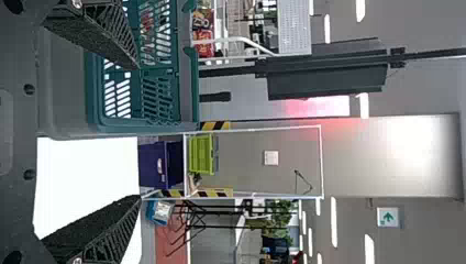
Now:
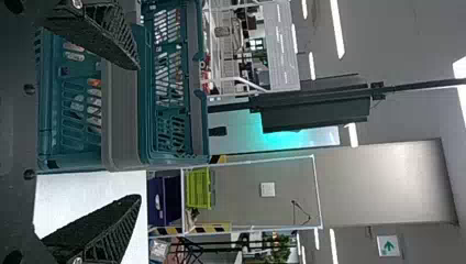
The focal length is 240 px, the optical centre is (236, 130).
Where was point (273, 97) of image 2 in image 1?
[281, 61]
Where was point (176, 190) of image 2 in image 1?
[179, 155]
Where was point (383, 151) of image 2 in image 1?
[394, 124]
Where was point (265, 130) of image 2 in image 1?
[270, 97]
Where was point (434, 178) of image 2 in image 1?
[445, 154]
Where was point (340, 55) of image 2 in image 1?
[359, 18]
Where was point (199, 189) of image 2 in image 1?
[201, 155]
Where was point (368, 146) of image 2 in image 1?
[379, 119]
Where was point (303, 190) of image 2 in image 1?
[307, 160]
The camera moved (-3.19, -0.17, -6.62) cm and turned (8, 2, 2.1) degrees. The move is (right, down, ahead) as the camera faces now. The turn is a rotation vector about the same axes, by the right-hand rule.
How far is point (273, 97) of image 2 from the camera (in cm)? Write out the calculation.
Match in image 1: (281, 61)
Lens distortion: small
With the camera's turn undone = (281, 61) rotated by (-8, -2, -2.1) degrees = (269, 95)
Shift in x = 269 - 273 = -4 px, too small to triangulate
Depth by eye ≈ 156.4 cm
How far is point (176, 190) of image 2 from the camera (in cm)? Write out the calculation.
Match in image 1: (179, 155)
Lens distortion: small
With the camera's turn undone = (179, 155) rotated by (-8, -2, -2.1) degrees = (170, 192)
Shift in x = 170 - 176 = -6 px, too small to triangulate
Depth by eye ≈ 209.6 cm
